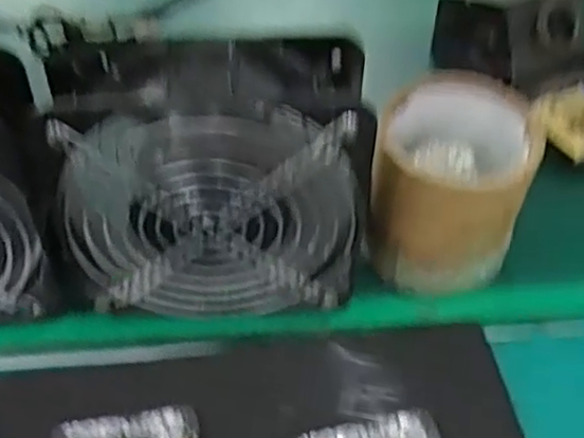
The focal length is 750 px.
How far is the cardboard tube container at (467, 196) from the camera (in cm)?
42.0
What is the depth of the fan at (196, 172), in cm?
38.0
